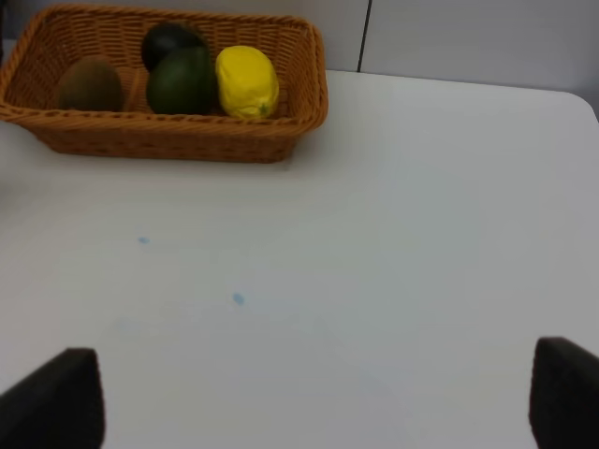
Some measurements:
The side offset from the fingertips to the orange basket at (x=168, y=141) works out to 12 cm left.
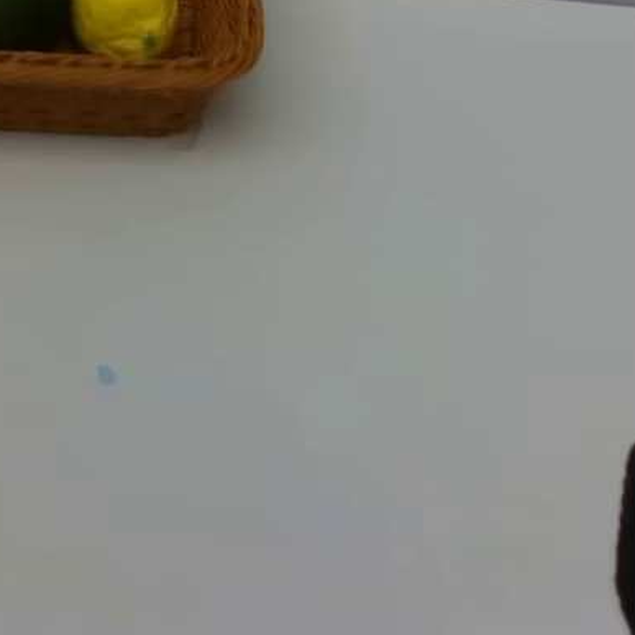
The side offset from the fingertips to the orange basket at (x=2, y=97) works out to 11 cm left.
